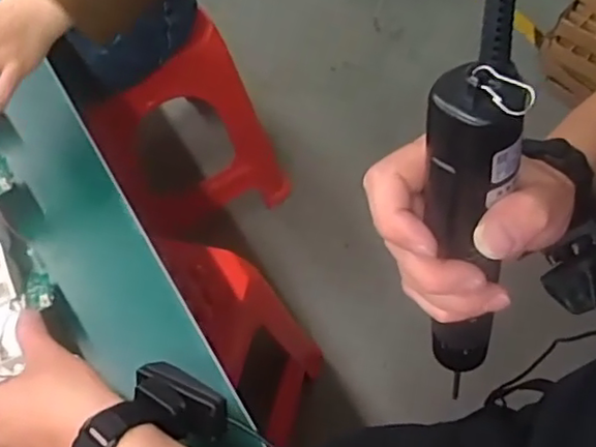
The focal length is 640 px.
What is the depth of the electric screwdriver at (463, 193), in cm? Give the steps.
Edges: (512, 72), (455, 389)
Real size across the line of sight ≈ 15.7 cm
Apparent size = √((512 - 455)² + (389 - 72)²) = 322 px
Depth = focal length × real size / apparent size = 640 × 15.7 / 322 = 31.2 cm
